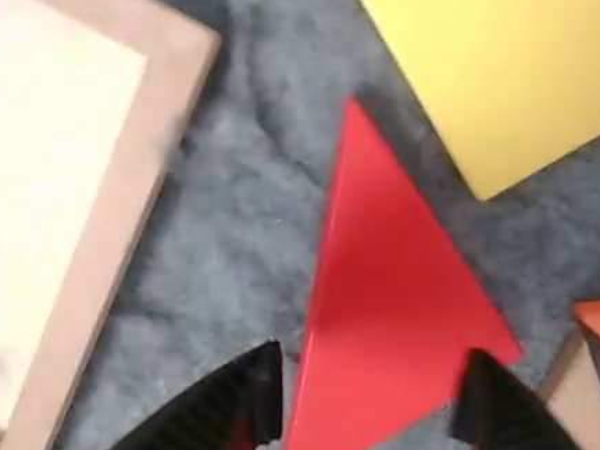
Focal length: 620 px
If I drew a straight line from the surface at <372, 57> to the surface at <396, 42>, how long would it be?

1.0cm

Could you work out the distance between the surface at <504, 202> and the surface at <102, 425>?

11.0cm

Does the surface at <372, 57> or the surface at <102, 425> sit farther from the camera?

the surface at <102, 425>

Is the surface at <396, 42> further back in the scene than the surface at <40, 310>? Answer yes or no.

no

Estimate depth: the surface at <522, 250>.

13.5cm

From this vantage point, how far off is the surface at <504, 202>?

13.2cm

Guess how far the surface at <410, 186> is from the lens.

12.5cm

